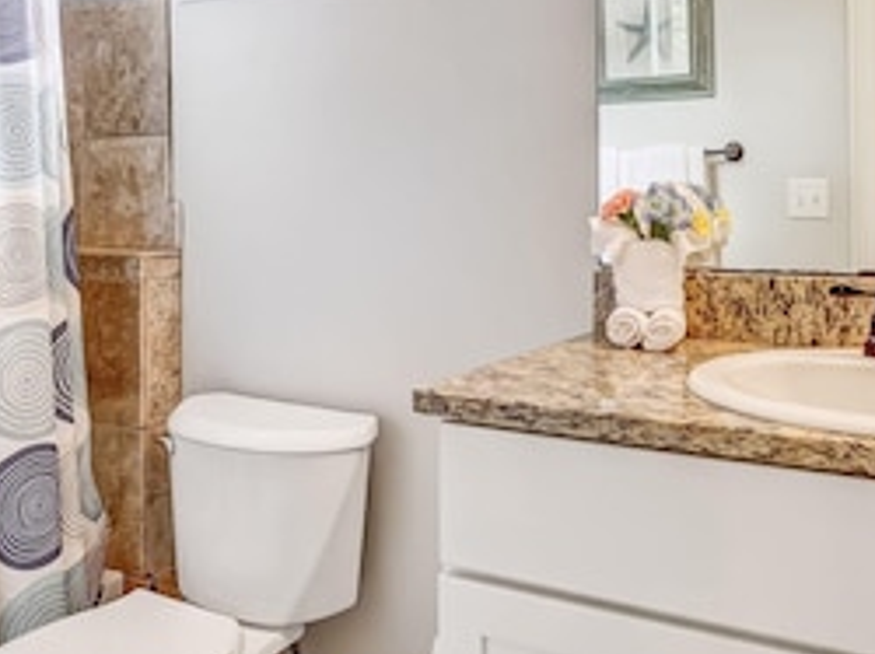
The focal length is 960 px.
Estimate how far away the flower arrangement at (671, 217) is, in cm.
143.6
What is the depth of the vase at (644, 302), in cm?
142.4
